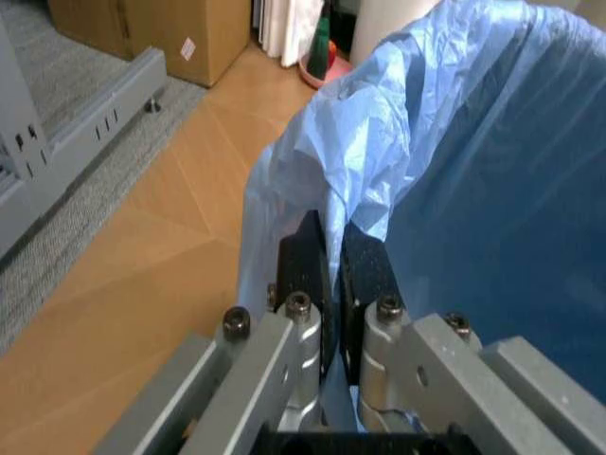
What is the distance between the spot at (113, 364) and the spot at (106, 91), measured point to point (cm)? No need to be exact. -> Around 43 centimetres.
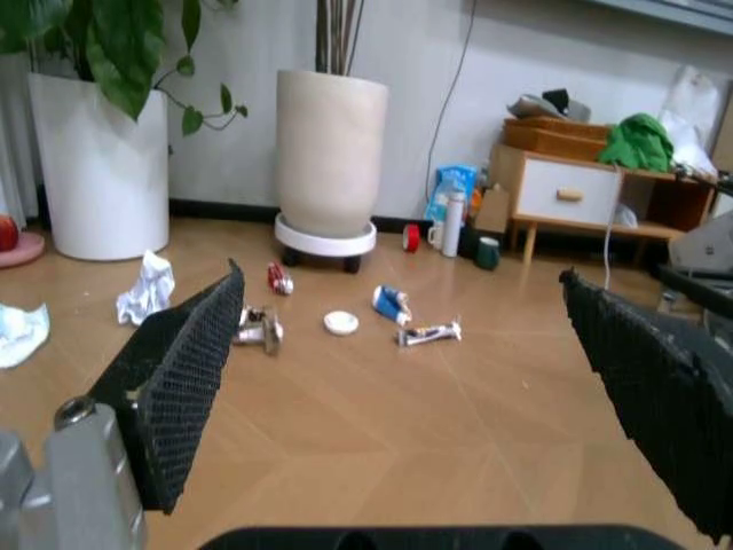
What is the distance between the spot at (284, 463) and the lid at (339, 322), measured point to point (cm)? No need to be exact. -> Around 42 centimetres.
